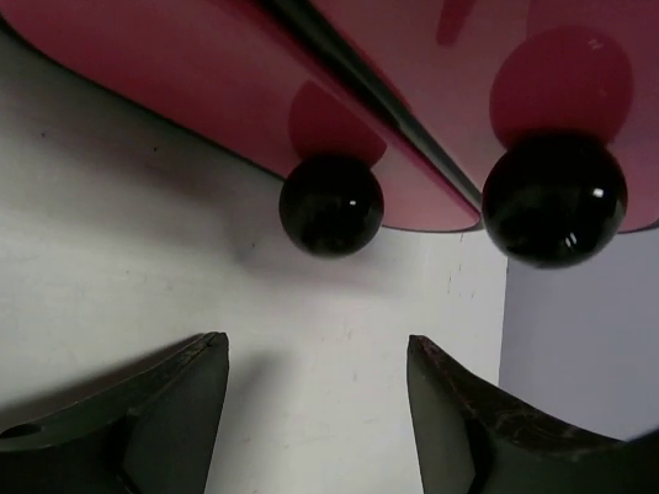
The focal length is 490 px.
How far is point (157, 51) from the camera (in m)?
0.089
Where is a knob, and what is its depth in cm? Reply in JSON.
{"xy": [553, 208], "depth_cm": 10.0}
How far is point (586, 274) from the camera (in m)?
0.515
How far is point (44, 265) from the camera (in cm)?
10.7
